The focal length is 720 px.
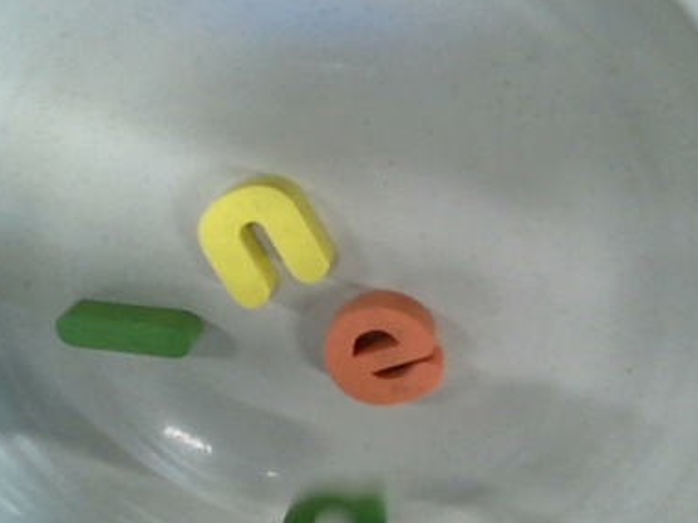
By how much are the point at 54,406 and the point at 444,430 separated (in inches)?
3.88

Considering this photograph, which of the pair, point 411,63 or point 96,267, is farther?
point 96,267

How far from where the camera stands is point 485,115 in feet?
0.461

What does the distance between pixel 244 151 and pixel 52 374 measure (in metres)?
0.078

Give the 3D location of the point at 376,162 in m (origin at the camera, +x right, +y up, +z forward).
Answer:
(0.006, 0.020, 0.147)

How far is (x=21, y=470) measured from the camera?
0.597ft

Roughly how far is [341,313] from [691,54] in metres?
0.084

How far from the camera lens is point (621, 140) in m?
0.136

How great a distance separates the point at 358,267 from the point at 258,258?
22 millimetres

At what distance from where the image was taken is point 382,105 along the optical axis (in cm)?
14.3

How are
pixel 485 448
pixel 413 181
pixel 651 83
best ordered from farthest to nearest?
pixel 485 448
pixel 413 181
pixel 651 83

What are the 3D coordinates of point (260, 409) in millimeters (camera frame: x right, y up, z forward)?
(-22, -37, 174)

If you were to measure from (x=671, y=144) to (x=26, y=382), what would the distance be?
0.156 metres

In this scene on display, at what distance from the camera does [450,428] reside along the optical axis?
0.169 m

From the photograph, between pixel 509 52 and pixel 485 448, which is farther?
pixel 485 448

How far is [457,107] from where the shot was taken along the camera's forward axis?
141 millimetres

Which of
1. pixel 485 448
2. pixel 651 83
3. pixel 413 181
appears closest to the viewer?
pixel 651 83

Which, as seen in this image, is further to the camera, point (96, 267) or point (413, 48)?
point (96, 267)

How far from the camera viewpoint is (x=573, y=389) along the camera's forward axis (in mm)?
160

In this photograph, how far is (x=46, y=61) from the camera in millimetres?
143

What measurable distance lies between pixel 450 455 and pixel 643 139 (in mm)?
86

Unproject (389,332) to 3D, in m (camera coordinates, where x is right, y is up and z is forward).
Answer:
(0.009, -0.016, 0.156)

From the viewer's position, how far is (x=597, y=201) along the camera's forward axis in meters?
0.143
